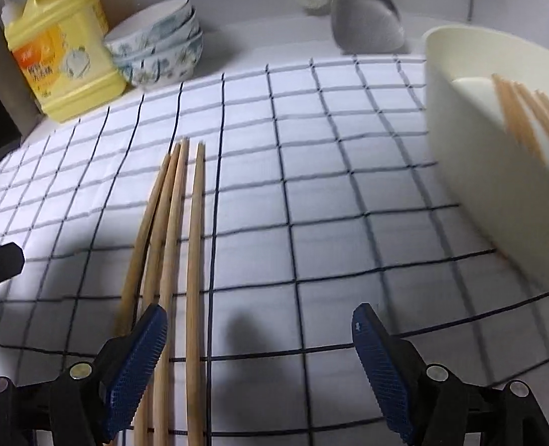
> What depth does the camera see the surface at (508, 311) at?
133 mm.
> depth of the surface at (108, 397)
61 mm.
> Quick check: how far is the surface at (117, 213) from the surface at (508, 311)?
271 mm.
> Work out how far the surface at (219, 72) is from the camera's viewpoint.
357 mm.
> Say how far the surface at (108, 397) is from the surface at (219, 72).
380 mm.
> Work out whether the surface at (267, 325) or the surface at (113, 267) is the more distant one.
The surface at (113, 267).
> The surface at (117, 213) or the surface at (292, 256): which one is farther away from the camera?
The surface at (117, 213).
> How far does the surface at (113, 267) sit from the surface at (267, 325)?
110 mm.
